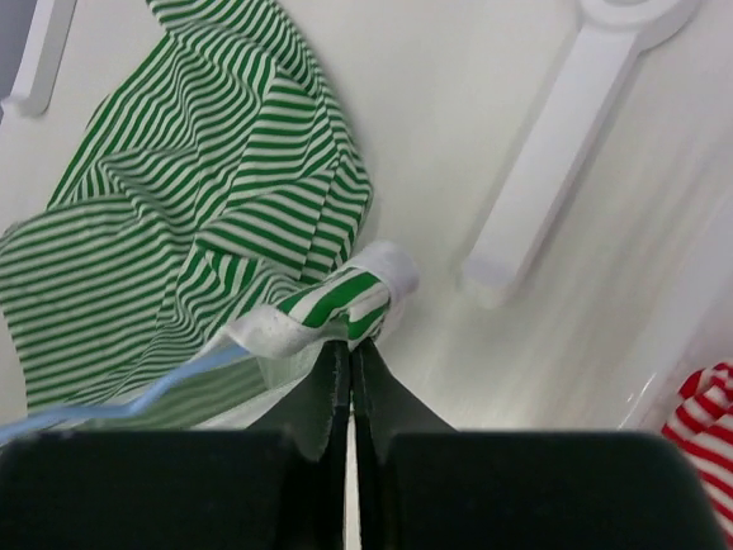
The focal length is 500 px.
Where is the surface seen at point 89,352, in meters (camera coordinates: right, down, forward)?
(-0.199, 0.056, 0.350)

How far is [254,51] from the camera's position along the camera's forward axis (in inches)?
14.16

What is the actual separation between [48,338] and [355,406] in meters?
0.329

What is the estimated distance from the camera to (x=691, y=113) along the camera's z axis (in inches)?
10.18

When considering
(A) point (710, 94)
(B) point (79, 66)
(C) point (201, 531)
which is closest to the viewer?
(C) point (201, 531)

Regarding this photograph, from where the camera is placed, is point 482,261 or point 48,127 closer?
point 482,261

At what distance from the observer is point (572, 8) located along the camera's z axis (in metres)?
0.289

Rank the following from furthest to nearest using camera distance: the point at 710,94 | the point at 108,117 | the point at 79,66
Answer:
the point at 79,66, the point at 108,117, the point at 710,94

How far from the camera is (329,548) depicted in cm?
6.6

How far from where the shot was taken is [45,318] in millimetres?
337

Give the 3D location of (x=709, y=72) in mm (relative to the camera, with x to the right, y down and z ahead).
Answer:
(176, -104, 257)

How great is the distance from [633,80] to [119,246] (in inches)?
13.40

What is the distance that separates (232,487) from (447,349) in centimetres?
27.4

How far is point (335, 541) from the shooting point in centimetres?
6.7

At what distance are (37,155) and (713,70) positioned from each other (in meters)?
0.560

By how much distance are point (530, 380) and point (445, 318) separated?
0.059m

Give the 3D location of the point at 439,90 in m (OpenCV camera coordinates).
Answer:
(0.046, -0.117, 0.317)

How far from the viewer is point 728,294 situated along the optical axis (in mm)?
243

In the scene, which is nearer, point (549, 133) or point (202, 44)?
point (549, 133)

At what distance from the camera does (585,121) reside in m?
0.262

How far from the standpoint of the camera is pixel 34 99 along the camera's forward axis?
0.479m

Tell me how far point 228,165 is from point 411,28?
0.158 meters

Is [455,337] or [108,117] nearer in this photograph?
[455,337]
